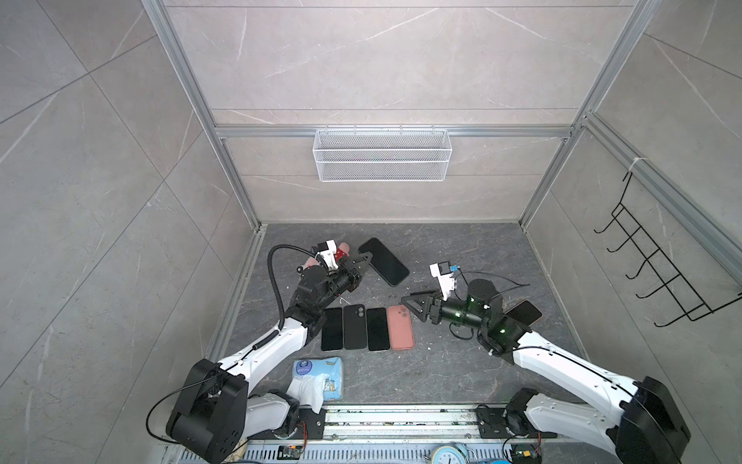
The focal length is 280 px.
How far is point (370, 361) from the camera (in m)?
0.855
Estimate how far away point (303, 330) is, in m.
0.583
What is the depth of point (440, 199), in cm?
118.4
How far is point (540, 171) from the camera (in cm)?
108.4
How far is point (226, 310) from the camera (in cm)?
101.6
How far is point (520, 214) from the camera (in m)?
1.255
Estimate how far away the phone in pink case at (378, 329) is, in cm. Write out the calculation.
Actual size ≈ 13.8 cm
Edge pixels: (377, 308), (379, 350)
Size in pixels = sqrt((379 - 377)^2 + (350 - 308)^2) = 42 px
Distance = focal length * actual size / size in pixels = 280 * 13.8 / 42 = 92.0 cm
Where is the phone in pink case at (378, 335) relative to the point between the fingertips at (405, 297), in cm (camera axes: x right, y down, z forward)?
-7.2, 15.2, 17.3
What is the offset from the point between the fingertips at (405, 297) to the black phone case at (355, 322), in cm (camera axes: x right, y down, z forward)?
-14.7, 11.7, 19.4
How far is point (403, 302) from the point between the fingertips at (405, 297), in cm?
3.5
